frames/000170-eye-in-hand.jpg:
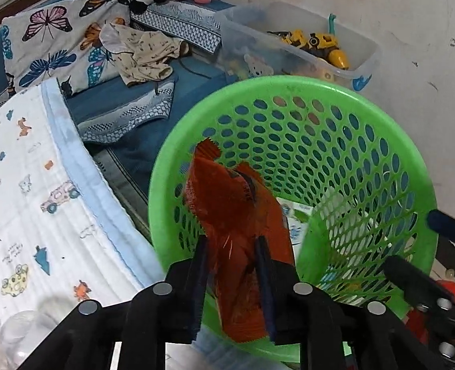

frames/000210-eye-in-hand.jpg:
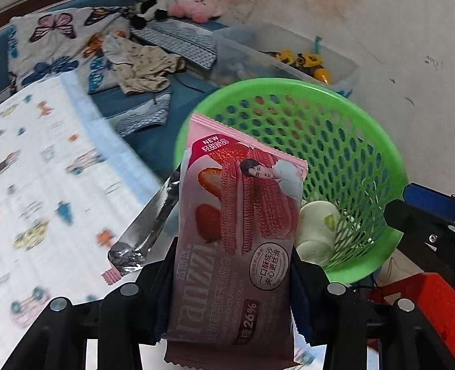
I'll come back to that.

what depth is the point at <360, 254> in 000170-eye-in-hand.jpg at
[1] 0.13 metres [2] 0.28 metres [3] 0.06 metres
2

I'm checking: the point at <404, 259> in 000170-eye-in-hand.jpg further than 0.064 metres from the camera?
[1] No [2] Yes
2

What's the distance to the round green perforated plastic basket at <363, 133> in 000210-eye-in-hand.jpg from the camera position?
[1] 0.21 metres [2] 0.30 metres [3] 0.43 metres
2

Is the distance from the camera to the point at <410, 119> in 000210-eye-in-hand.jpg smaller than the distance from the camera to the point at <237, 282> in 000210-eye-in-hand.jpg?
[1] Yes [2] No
2

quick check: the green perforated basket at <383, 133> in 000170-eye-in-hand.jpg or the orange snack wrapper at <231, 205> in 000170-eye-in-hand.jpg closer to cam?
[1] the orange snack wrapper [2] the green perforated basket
1

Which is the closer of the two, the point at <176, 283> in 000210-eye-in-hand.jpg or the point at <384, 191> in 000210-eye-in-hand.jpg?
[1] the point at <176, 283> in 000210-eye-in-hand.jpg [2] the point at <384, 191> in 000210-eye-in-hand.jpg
1

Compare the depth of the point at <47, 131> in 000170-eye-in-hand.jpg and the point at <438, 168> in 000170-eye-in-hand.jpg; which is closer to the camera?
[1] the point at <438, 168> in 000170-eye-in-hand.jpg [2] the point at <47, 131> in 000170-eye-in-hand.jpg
2

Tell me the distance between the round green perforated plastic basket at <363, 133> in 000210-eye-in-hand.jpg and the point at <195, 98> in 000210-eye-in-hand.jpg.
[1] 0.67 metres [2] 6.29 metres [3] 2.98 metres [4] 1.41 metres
1

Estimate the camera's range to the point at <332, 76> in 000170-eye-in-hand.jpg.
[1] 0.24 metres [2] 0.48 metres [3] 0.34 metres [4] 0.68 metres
2

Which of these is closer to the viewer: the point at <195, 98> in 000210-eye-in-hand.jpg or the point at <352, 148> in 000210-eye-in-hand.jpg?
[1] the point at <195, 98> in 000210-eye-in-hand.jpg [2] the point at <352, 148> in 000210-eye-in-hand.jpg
2

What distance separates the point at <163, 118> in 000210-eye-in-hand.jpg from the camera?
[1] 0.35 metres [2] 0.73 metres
2

